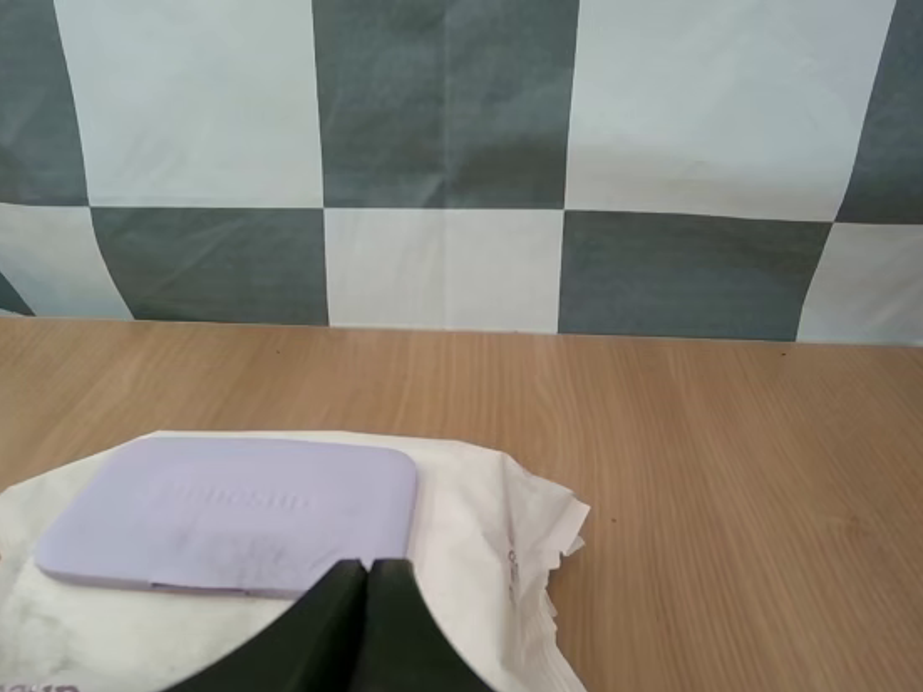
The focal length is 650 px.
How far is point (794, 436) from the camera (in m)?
0.34
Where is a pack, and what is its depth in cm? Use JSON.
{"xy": [476, 553], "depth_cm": 19.5}
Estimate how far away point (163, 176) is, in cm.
41.9
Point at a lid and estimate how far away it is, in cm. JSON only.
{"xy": [235, 515], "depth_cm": 19.7}
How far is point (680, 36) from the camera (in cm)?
34.7
